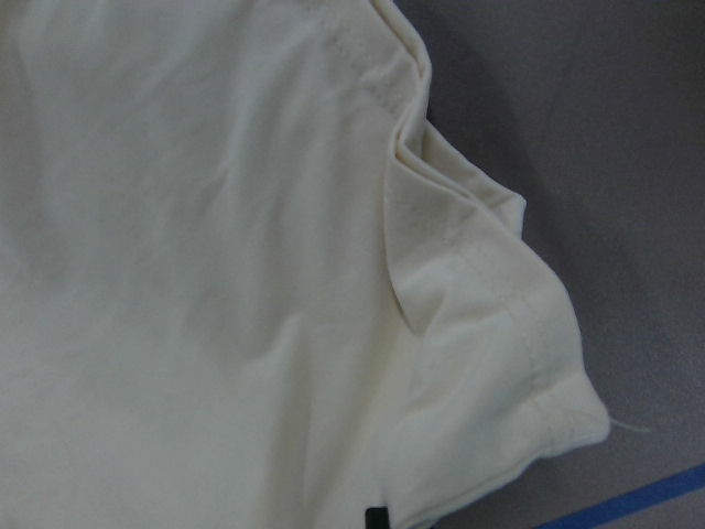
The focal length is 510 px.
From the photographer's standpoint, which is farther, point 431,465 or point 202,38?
point 202,38

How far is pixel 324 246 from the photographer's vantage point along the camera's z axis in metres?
0.220

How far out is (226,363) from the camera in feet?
0.778

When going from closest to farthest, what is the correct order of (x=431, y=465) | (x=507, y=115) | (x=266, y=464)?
(x=431, y=465)
(x=507, y=115)
(x=266, y=464)

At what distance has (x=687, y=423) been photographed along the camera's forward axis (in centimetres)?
21.2

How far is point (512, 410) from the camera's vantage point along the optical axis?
0.166 m

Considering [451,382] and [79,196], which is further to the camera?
[79,196]

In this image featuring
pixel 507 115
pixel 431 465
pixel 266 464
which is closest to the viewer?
pixel 431 465

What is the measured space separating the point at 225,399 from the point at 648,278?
0.625 feet

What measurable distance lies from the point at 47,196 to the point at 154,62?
0.079 metres

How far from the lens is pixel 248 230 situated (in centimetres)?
22.4

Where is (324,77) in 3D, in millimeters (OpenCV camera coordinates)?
(-12, -77, 212)

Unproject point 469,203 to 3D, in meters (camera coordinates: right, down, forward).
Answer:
(0.045, -0.023, 0.196)

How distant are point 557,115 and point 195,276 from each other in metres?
0.167

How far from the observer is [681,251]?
0.664 ft

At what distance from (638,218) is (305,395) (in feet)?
0.515

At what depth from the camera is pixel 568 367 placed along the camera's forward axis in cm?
17.3

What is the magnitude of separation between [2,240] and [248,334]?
124 millimetres

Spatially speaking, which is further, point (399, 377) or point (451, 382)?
point (399, 377)

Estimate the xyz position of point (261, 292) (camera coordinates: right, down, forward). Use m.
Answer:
(-0.041, 0.013, 0.229)

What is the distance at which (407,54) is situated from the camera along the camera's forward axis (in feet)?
0.667

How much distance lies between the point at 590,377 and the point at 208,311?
0.169 metres

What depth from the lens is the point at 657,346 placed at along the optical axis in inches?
8.25
